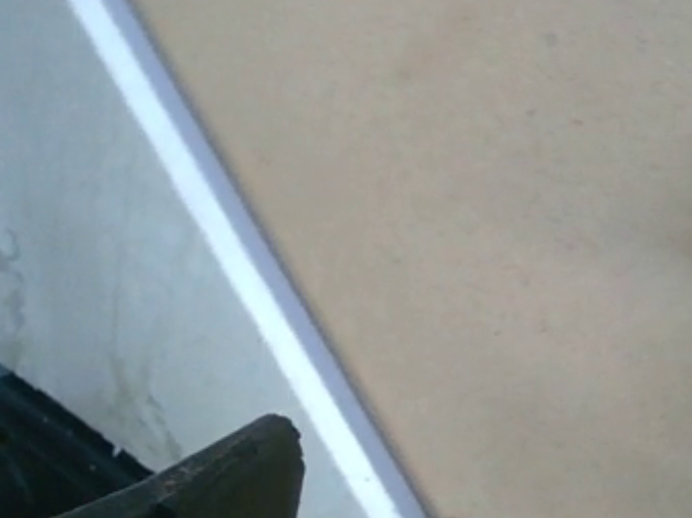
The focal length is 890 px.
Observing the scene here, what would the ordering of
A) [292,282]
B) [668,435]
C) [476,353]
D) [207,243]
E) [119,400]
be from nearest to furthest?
[668,435]
[476,353]
[292,282]
[207,243]
[119,400]

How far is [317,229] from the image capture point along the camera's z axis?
10.63 inches

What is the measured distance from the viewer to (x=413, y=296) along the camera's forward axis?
0.247 metres

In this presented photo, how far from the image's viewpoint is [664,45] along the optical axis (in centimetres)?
17.2

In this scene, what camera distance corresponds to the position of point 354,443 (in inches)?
10.61

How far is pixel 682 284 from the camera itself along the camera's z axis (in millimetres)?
182

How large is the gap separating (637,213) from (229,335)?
0.569 ft

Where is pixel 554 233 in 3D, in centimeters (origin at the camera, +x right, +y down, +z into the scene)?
(4.9, -0.6, 20.5)

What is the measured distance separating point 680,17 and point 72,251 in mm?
283

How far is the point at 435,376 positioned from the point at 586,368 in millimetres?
53

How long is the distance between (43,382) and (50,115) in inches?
5.55

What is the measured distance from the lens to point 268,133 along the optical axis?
0.276 m

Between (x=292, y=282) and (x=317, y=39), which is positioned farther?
(x=292, y=282)

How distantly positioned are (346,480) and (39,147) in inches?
7.56

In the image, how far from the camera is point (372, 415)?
0.274 m

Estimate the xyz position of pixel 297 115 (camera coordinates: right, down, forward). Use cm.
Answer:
(-1.2, -4.0, 26.3)

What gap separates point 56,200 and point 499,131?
0.231m

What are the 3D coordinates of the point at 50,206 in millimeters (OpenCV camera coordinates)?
(-113, -19, 394)

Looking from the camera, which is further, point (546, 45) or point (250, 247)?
point (250, 247)

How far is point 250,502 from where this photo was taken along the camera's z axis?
129 mm

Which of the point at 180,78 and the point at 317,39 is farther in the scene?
the point at 180,78

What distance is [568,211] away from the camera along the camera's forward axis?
7.87 inches

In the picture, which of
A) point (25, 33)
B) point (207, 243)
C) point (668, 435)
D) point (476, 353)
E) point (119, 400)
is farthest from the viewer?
point (119, 400)
